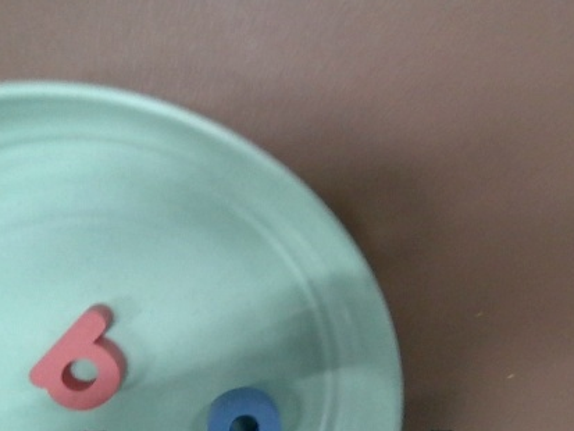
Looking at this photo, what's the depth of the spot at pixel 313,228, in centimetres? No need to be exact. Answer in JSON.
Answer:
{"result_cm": 16}
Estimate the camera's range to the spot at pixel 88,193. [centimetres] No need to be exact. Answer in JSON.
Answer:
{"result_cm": 17}
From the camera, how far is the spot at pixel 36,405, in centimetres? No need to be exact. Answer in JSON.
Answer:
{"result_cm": 18}
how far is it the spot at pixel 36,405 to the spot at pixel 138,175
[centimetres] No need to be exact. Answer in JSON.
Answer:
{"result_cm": 9}
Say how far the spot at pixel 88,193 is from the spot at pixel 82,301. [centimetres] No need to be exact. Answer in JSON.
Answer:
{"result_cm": 4}
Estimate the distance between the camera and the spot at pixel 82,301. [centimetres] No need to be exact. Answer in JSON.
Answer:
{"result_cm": 17}
